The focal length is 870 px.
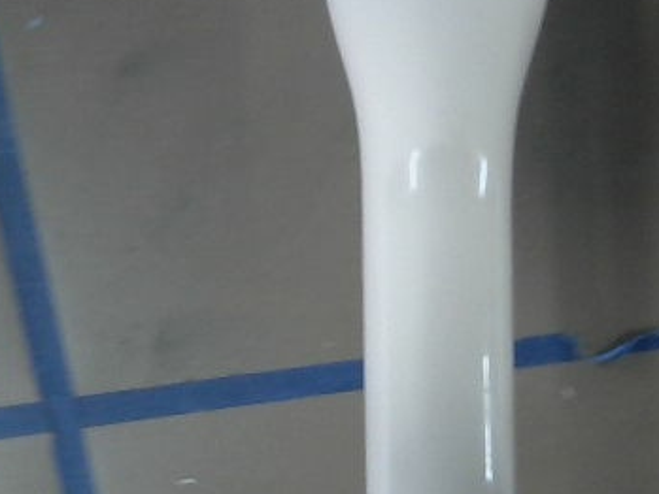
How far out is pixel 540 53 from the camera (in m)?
0.239

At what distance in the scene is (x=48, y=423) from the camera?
0.845ft

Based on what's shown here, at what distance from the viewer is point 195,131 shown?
0.238 metres

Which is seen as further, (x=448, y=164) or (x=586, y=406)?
(x=586, y=406)

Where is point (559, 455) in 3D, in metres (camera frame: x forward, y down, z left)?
(0.274, 0.066, -0.073)

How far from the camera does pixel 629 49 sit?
239mm

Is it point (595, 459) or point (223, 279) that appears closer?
point (223, 279)

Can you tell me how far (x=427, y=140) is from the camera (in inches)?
5.28

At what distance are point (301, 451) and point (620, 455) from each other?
0.336 ft

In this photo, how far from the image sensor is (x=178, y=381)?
257 mm

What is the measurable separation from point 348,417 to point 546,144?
0.330 ft

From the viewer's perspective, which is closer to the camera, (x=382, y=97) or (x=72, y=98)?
(x=382, y=97)

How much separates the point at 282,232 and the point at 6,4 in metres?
0.092

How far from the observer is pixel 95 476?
0.263m

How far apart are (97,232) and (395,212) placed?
0.429ft

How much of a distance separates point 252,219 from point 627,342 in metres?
0.121

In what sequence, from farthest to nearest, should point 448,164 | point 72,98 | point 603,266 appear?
point 603,266 → point 72,98 → point 448,164

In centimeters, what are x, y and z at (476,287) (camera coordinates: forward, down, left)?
(13.6, 0.6, -2.3)

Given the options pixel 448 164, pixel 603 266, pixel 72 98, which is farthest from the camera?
pixel 603 266

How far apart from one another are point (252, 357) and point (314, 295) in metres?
0.026

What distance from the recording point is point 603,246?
25.6 centimetres

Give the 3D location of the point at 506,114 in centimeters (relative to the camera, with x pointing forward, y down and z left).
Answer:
(13.8, -2.1, -2.8)

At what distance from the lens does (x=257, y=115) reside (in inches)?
9.39
